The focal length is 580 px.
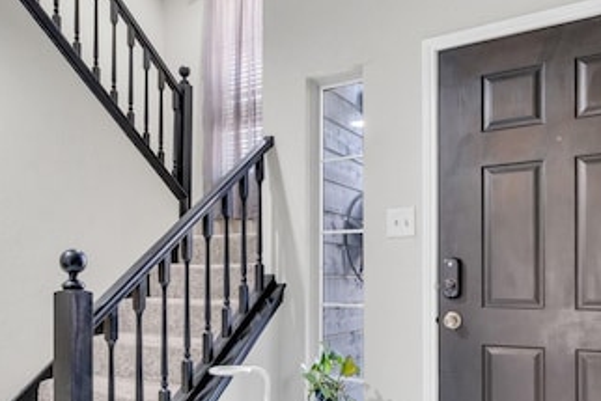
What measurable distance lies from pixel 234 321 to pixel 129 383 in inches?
24.5

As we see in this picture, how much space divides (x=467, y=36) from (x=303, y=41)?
746 millimetres

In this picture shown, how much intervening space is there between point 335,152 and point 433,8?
72 cm

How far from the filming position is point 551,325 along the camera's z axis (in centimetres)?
205

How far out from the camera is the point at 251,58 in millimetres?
4057

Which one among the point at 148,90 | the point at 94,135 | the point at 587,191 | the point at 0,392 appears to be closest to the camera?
the point at 587,191

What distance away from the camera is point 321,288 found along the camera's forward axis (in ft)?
8.45

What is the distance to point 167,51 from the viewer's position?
4590 millimetres

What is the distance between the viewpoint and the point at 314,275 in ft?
8.46

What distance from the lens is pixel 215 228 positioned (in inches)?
143

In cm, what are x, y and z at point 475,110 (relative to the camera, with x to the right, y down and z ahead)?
(66, -33, 229)

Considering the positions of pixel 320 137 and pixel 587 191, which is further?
pixel 320 137

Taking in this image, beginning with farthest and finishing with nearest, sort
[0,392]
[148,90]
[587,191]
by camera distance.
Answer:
1. [148,90]
2. [0,392]
3. [587,191]

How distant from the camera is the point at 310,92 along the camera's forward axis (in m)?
2.70

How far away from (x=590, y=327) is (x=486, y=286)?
0.37 m

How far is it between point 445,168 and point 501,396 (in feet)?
2.91

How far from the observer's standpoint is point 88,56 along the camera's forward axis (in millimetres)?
3749

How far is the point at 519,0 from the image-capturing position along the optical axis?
2.26m

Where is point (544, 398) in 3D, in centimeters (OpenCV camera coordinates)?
(87, 71, 203)

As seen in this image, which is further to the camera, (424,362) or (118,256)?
(118,256)

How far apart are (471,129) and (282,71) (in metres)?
0.92

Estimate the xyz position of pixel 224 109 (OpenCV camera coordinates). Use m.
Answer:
(-0.52, -0.61, 4.10)

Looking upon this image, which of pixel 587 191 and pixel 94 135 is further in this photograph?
pixel 94 135
